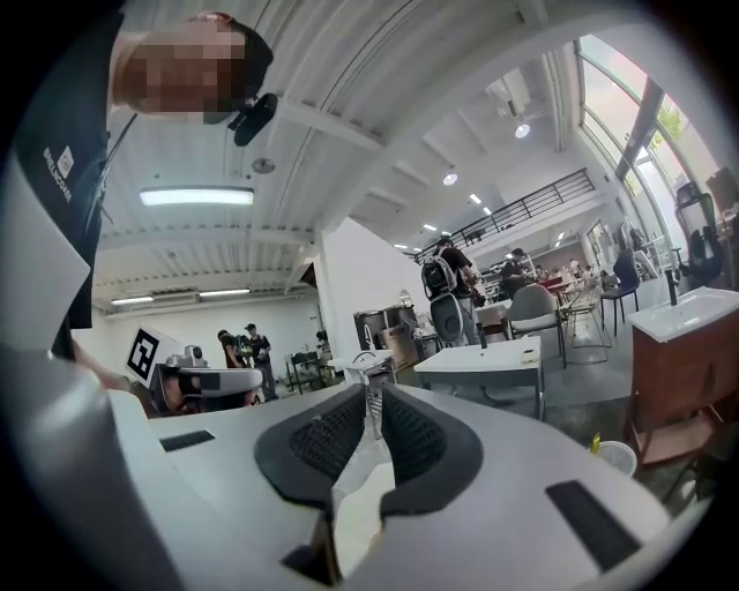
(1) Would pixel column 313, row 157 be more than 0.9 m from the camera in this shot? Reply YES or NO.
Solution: YES
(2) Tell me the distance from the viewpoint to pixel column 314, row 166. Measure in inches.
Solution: about 66.8 in
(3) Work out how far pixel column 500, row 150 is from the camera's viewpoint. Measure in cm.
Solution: about 440.1 cm
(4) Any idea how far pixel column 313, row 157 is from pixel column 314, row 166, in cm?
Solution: about 13.4 cm
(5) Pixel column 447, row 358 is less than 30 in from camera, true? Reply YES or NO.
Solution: NO
